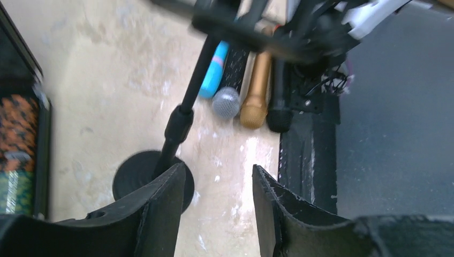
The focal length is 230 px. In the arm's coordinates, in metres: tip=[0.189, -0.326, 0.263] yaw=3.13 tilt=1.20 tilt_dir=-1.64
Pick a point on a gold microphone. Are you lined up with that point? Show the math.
Gold microphone: at (254, 110)
Where the gripper would land, going straight down: (201, 197)
Offset right in the image ≈ 0.083 m
Offset up in the image ≈ 0.143 m
Image right, in the arm's axes = (cos(yaw), sin(yaw)) = (cos(3.13), sin(3.13)) = (-1.000, 0.012)
Image up, in the arm's axes = (-sin(yaw), cos(yaw)) = (-0.012, -1.000)
Move = offset right × image right + offset up × image up = 0.083 × (-1.000, 0.012) + 0.143 × (-0.012, -1.000) = (-0.085, -0.142) m
Goal = tip + move = (0.189, -0.326) + (-0.085, -0.142) = (0.104, -0.468) m
Length of the move = √((-0.085)² + (-0.142)²) = 0.165 m
Lined up (within 0.02 m)? 0.165 ≥ 0.02, so no
